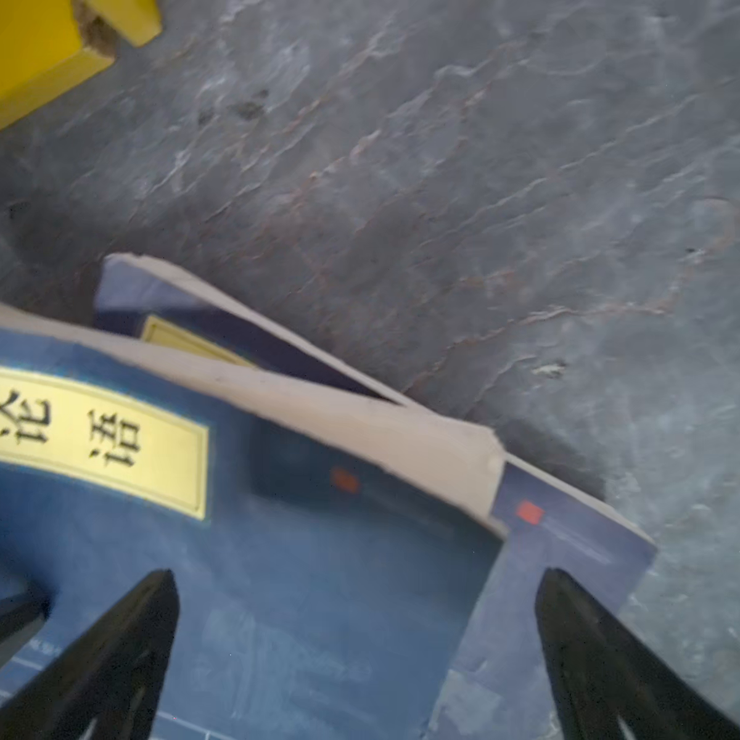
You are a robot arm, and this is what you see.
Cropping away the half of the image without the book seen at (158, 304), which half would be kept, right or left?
Left
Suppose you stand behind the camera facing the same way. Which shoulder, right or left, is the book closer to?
Left
